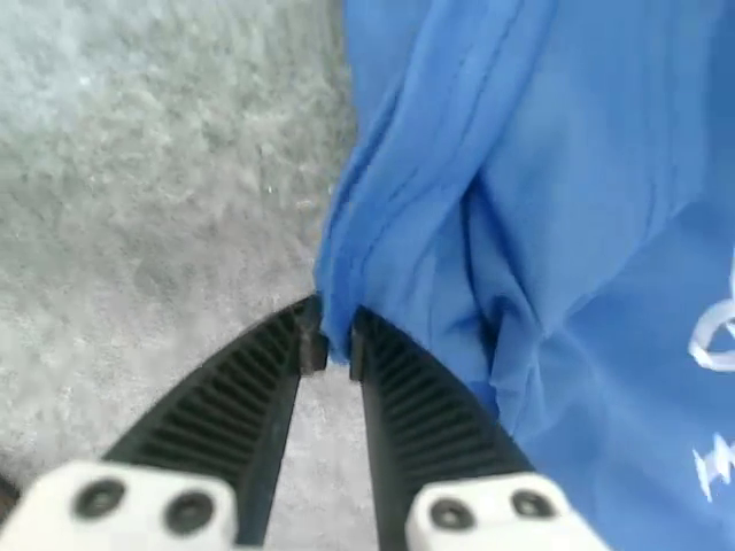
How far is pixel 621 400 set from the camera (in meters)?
0.17

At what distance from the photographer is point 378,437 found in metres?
0.10

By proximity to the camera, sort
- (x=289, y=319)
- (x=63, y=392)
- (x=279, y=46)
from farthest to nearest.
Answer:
1. (x=63, y=392)
2. (x=279, y=46)
3. (x=289, y=319)

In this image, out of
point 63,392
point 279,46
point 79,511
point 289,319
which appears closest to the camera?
point 79,511

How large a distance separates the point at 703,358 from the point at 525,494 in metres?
0.13

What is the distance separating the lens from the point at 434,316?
6.16 inches

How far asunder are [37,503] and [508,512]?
0.07 meters

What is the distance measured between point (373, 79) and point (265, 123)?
0.04 metres

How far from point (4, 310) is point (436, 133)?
16.1cm

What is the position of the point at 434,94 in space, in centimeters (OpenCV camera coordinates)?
(1.3, -4.4, 12.7)

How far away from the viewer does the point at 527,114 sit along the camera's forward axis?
0.14 metres

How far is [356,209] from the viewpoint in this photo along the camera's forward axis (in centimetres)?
12.9

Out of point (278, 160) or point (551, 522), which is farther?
point (278, 160)

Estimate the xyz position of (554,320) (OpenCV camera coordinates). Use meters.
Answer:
(0.052, 0.013, 0.154)

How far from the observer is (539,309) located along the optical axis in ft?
0.50

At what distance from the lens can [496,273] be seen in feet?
0.50

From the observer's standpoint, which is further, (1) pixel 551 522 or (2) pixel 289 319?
(2) pixel 289 319

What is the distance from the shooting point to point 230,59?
0.492ft

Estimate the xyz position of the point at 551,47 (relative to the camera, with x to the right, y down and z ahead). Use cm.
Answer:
(4.5, -5.9, 13.5)

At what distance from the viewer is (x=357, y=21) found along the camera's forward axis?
130 mm

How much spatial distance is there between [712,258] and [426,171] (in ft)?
0.33

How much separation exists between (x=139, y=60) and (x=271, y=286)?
0.258 ft
